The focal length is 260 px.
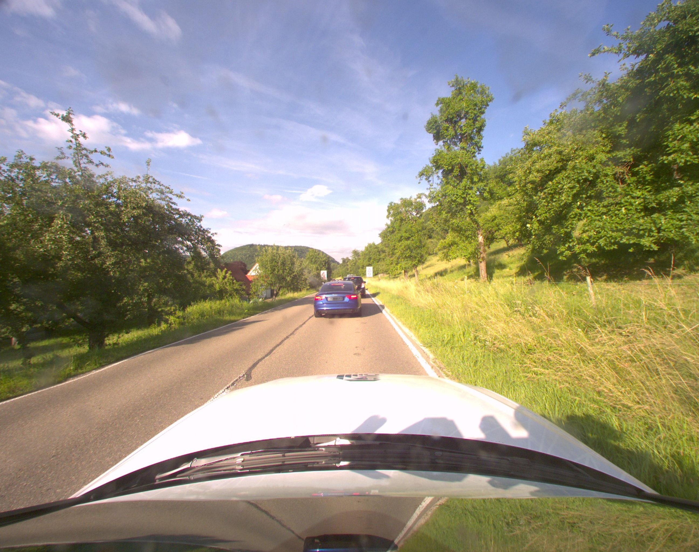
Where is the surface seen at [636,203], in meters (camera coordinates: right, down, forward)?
(7.21, -1.79, 6.68)

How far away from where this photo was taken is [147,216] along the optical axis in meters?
10.6

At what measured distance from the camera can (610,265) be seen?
960cm

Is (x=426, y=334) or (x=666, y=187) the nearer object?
(x=426, y=334)

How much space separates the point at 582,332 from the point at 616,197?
16.6 feet

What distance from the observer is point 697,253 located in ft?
25.0

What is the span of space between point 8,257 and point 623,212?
16.4 meters

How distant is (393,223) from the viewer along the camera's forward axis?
29090 millimetres

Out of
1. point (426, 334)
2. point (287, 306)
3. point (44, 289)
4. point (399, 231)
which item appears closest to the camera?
point (426, 334)

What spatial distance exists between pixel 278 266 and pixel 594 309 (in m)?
27.7

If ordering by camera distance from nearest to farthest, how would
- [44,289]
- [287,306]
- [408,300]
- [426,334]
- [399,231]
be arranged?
1. [426,334]
2. [44,289]
3. [408,300]
4. [287,306]
5. [399,231]

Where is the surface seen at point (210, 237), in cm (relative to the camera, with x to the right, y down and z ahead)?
(-648, -164, 1179)

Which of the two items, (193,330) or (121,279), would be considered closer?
(193,330)

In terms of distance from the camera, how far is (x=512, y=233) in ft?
36.0

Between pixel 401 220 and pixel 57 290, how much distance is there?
25398mm

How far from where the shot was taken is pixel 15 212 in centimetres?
939

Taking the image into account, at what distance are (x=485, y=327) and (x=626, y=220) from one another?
5184 millimetres

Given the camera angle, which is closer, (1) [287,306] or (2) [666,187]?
(2) [666,187]

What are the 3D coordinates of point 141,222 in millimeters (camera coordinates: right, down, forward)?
(-7766, -1862, 9541)

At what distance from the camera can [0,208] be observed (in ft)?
27.2

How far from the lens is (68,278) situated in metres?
9.95

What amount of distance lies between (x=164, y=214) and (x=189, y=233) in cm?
110

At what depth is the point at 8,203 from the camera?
8717 millimetres
